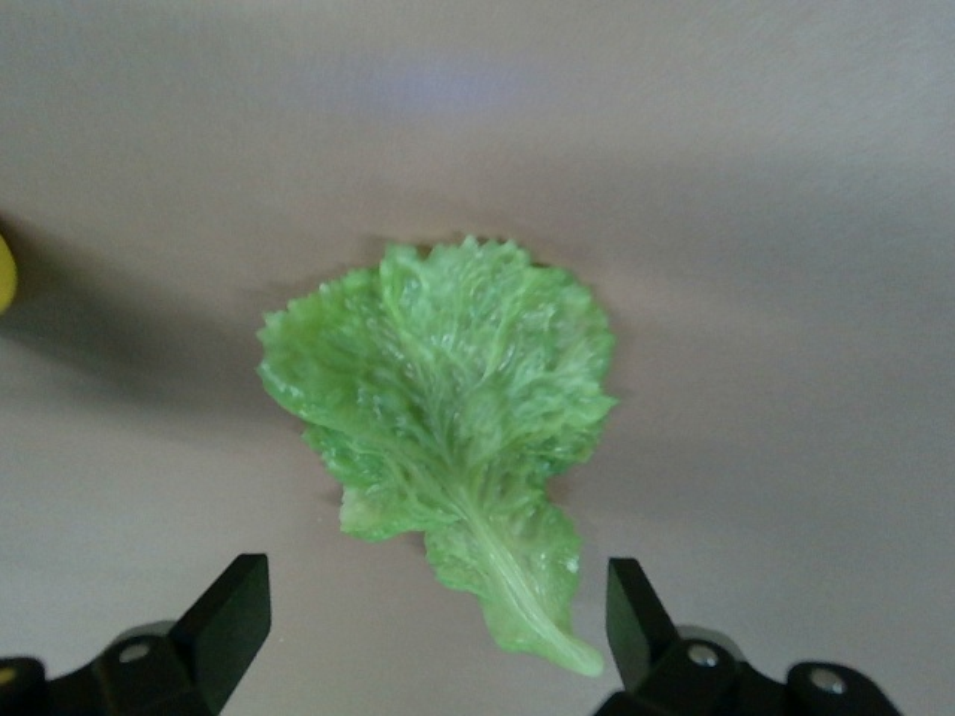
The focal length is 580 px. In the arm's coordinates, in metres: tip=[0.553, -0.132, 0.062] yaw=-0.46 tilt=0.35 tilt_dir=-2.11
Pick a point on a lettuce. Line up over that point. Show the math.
Lettuce: at (442, 372)
Spot straight below the gripper: (451, 482)
Gap right in the image ≈ -0.003 m
Gap up in the image ≈ 0.040 m
Image right, in the arm's axes = (cos(yaw), sin(yaw)) = (cos(-0.46), sin(-0.46)) = (0.896, -0.444)
Image up, in the arm's axes = (-sin(yaw), cos(yaw)) = (0.444, 0.896)
Move = gap right × image right + gap up × image up = -0.003 × (0.896, -0.444) + 0.040 × (0.444, 0.896) = (0.015, 0.037) m
Target = tip + move = (0.553, -0.132) + (0.015, 0.037) = (0.568, -0.095) m
Distance to move = √(0.015² + 0.037²) = 0.040 m
Already lined up (within 0.02 m)? 0.040 ≥ 0.02, so no
